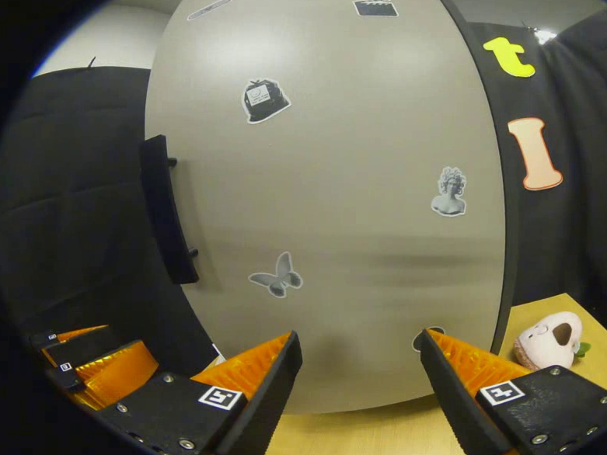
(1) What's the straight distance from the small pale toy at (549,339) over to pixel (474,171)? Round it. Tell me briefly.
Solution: approx 17 inches
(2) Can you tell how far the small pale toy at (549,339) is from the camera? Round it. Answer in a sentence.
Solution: That's 10 inches.
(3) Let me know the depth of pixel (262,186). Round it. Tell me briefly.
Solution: Close to 8 inches.
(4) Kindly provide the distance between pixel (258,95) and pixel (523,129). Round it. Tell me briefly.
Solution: Roughly 33 inches in a straight line.
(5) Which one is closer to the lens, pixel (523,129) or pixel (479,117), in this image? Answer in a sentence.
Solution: Pixel (479,117) sits closer.
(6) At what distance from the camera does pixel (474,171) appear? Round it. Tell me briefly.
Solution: 7 inches.
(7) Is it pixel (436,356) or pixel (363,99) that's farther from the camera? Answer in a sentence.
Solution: My answer is pixel (363,99).
